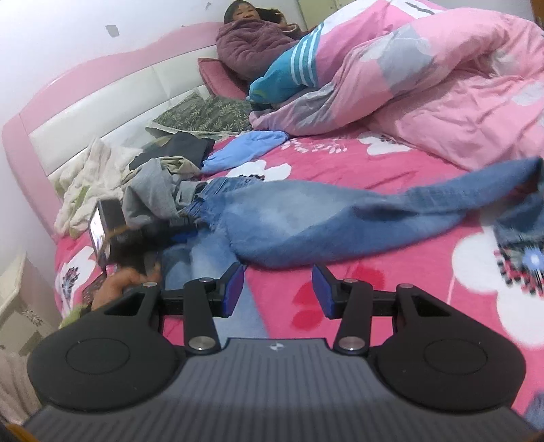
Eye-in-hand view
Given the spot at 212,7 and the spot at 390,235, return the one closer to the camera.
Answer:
spot at 390,235
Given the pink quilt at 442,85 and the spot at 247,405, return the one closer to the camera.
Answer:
spot at 247,405
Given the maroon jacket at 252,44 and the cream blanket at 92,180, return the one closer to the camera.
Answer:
cream blanket
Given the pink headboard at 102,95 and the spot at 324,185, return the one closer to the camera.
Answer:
spot at 324,185
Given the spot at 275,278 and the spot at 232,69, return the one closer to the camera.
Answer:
spot at 275,278
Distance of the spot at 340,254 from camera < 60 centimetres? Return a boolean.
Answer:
True
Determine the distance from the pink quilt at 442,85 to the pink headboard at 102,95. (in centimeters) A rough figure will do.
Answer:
118
